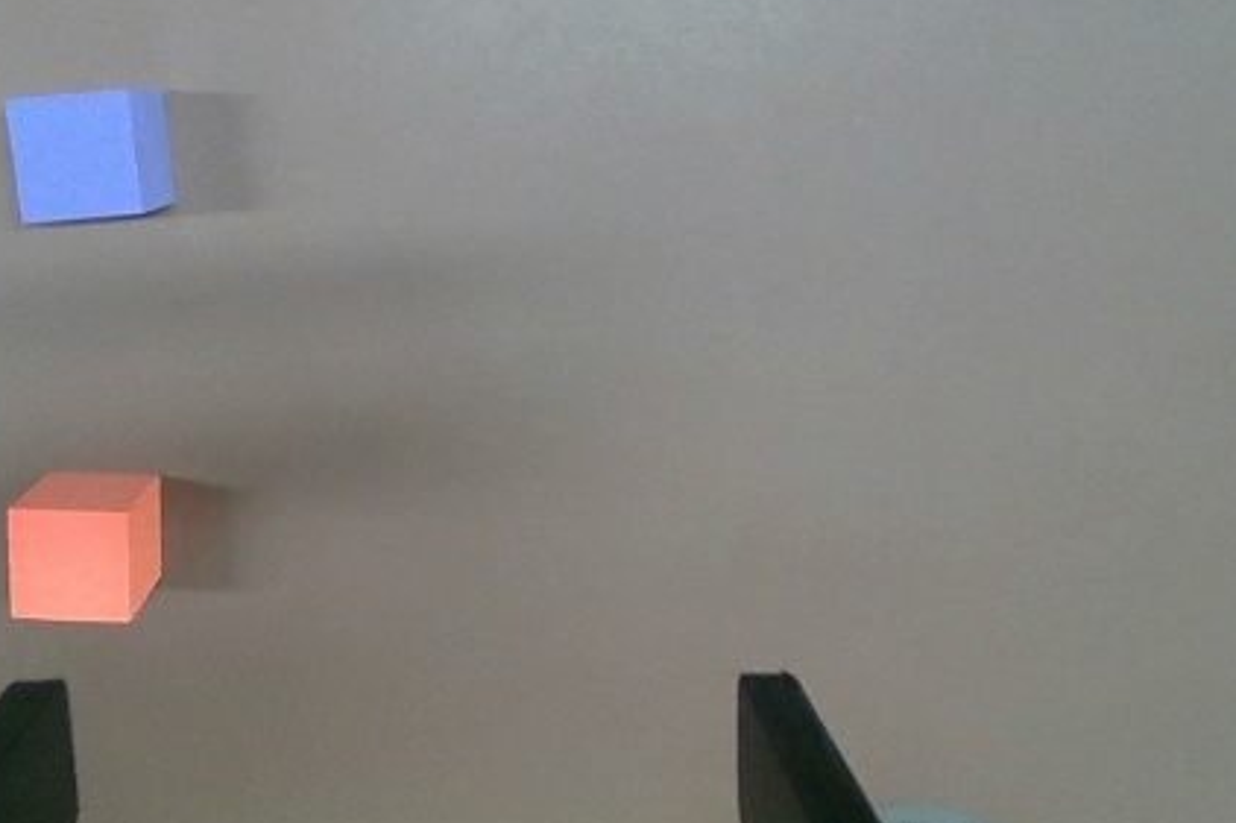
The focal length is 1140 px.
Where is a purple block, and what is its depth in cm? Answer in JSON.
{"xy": [89, 153], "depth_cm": 53.5}
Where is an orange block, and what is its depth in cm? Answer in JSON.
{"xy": [86, 549], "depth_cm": 57.3}
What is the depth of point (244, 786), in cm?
65.7
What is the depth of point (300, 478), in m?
0.626
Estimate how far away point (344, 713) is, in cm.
64.9
